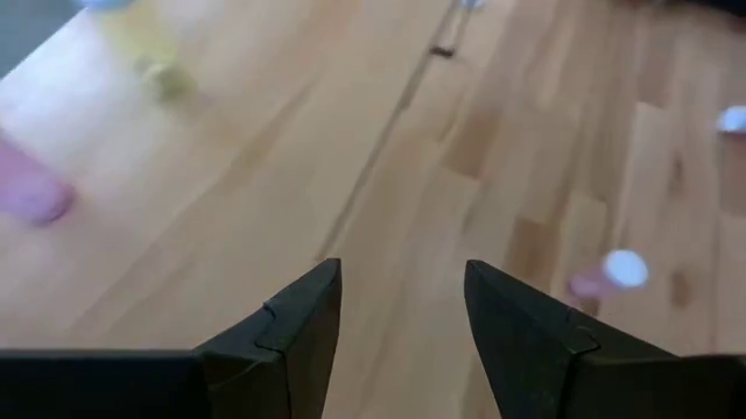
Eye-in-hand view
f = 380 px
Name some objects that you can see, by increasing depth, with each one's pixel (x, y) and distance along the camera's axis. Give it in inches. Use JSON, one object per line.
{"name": "pink plastic object", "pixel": [29, 191], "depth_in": 6.0}
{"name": "yellow translucent bottle", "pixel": [134, 28], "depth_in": 8.3}
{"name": "pink plastic object", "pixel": [620, 270], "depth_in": 10.4}
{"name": "white plastic cap", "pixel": [624, 268], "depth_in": 10.4}

